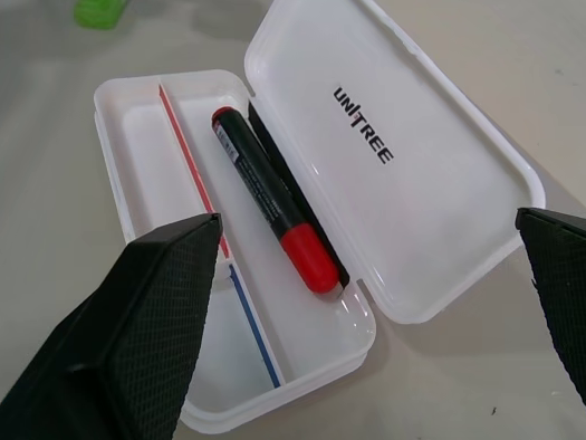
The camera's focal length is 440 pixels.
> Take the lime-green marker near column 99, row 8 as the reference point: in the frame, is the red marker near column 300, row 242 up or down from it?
down
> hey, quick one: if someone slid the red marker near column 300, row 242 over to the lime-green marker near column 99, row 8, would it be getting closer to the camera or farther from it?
farther
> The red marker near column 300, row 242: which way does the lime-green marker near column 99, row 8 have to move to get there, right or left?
right
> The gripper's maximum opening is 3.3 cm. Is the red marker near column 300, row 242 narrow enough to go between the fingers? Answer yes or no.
yes
